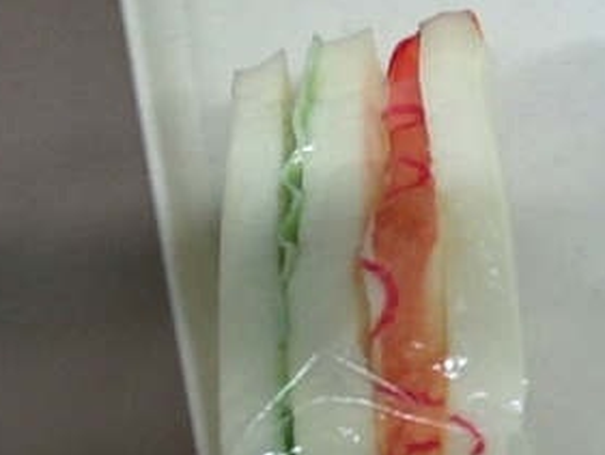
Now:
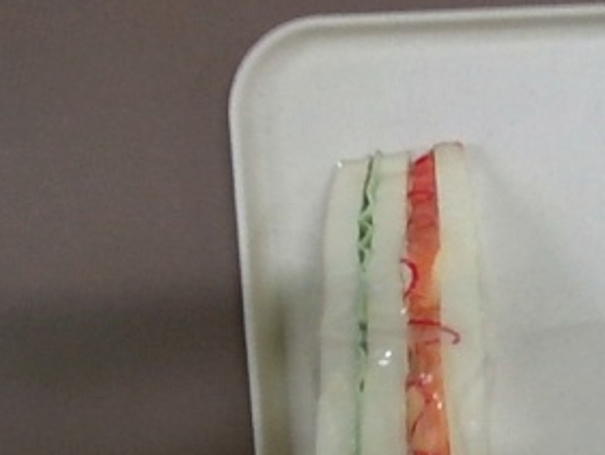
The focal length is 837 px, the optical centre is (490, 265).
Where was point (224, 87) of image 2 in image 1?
out of view
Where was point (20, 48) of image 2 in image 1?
out of view
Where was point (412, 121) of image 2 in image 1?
out of view
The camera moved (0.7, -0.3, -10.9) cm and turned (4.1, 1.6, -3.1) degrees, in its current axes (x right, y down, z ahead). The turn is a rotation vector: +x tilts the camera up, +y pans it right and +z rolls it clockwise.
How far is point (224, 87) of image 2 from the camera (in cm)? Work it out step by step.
In image 1: out of view, so can't triangulate
Estimated depth ~ 31.0 cm
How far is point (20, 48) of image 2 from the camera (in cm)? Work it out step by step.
In image 1: out of view, so can't triangulate
Estimated depth ~ 30.6 cm
